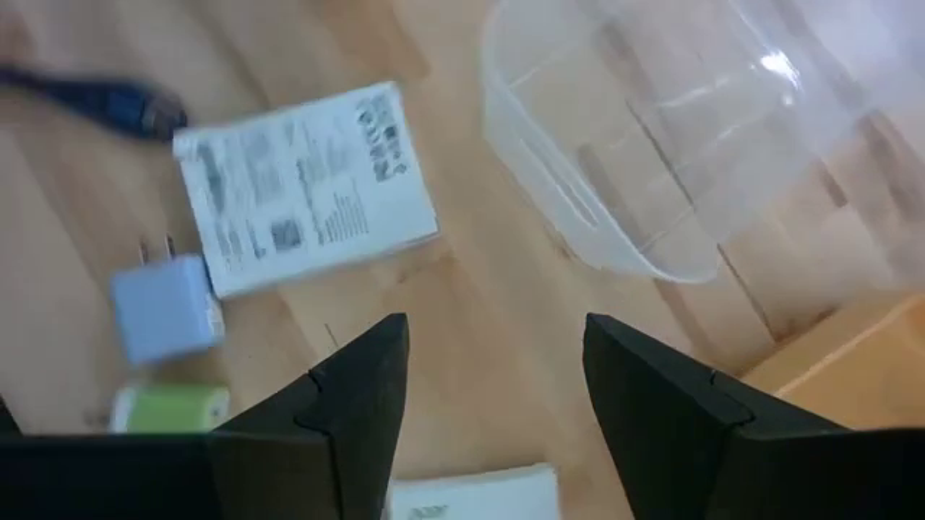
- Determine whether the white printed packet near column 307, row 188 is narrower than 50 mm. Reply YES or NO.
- NO
